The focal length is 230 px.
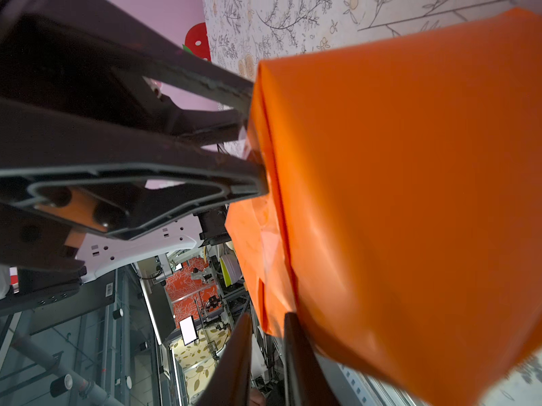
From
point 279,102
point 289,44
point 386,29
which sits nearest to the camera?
point 279,102

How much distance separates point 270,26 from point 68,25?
27.8 cm

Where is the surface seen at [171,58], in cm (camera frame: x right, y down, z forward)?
(-3.1, -4.2, 6.9)

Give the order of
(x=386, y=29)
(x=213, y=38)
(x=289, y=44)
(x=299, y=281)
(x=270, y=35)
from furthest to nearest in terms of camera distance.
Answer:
(x=213, y=38), (x=270, y=35), (x=289, y=44), (x=386, y=29), (x=299, y=281)

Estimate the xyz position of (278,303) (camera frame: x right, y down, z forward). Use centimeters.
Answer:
(0.3, 4.0, 9.7)

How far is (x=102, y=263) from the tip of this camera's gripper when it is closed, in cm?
37.3

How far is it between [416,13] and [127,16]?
6.33 inches

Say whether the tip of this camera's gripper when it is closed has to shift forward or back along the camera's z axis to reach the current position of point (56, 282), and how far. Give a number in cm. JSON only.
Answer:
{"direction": "forward", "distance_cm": 22.3}

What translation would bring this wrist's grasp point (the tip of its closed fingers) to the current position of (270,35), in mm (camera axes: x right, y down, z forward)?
(1, -252, 195)

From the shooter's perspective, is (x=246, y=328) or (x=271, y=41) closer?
(x=246, y=328)

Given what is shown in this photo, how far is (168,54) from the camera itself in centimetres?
6.9

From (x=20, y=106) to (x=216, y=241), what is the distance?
0.44 meters

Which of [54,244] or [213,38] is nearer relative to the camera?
[54,244]

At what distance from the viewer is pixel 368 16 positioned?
166 millimetres

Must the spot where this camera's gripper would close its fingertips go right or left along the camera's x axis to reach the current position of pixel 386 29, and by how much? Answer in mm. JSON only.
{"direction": "right", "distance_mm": 83}

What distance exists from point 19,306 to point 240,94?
1.366 feet

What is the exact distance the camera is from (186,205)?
0.276ft

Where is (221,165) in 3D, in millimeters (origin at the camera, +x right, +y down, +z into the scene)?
(-14, -10, 63)

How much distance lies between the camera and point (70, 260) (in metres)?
0.10

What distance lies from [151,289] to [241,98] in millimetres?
1032

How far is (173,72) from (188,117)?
0.117 ft

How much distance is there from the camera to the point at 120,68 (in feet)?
0.24

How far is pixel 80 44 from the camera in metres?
0.07

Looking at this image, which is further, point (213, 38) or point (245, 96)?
point (213, 38)

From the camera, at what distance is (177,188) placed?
8.7cm

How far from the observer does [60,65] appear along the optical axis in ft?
0.26

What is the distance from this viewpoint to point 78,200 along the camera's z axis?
0.267ft
